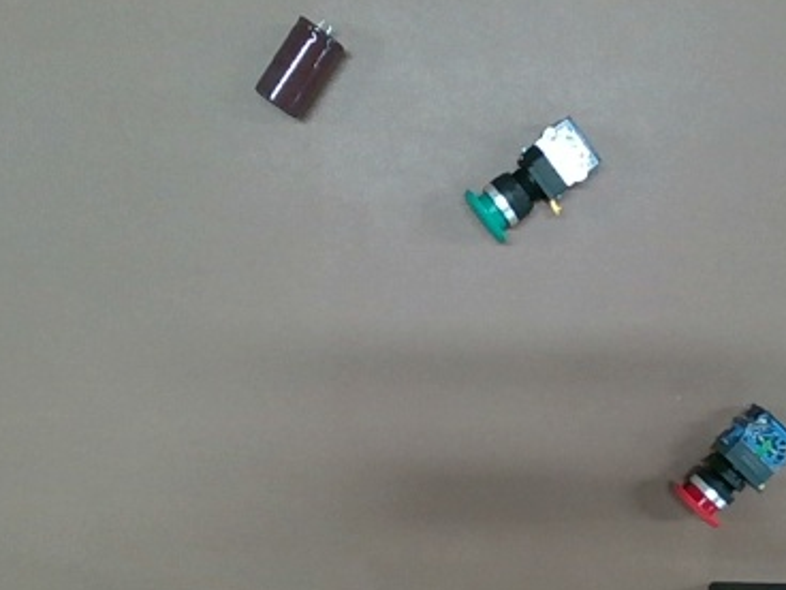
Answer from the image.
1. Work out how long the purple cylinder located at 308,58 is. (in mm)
Approximately 54 millimetres.
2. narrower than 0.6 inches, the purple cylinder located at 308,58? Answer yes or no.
No.
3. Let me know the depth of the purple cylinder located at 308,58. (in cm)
The depth is 47.5 centimetres.
